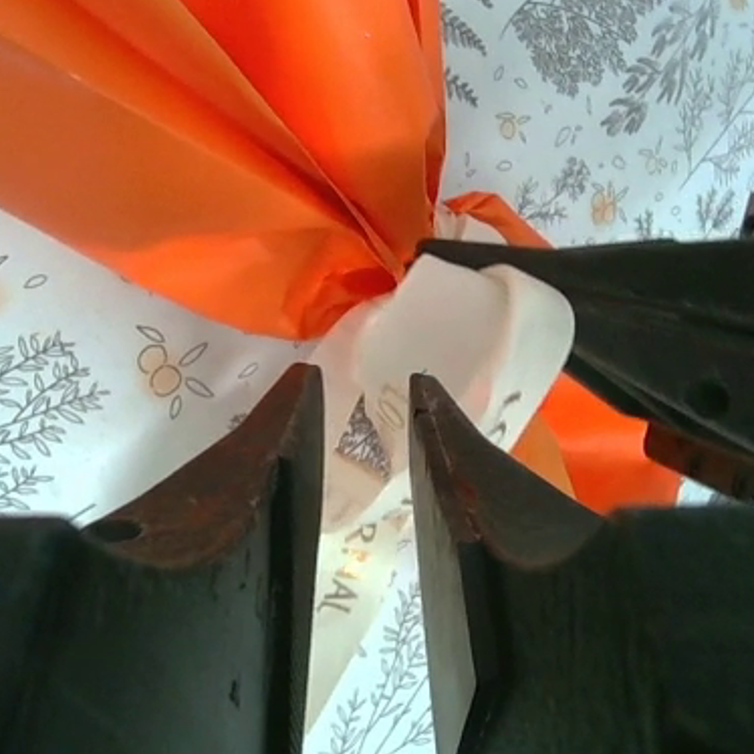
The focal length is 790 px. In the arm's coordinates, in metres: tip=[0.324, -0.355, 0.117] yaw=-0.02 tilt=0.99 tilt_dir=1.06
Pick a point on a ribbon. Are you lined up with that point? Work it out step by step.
Ribbon: pixel (476, 327)
Going straight down, the gripper lands at: (164, 338)
Error right in the image ≈ 0.034 m
Error up in the image ≈ 0.009 m
Image right, in the arm's axes = (cos(yaw), sin(yaw)) = (cos(-0.02), sin(-0.02)) = (1.000, -0.020)
Image up, in the arm's axes = (-sin(yaw), cos(yaw)) = (0.020, 1.000)
Move = error right · image right + error up · image up = 0.034 · (1.000, -0.020) + 0.009 · (0.020, 1.000) = (0.034, 0.008) m
Goal = tip + move = (0.324, -0.355) + (0.034, 0.008) = (0.358, -0.347) m
Length of the move = √(0.034² + 0.008²) = 0.035 m
Lined up (within 0.02 m)? 0.035 ≥ 0.02, so no
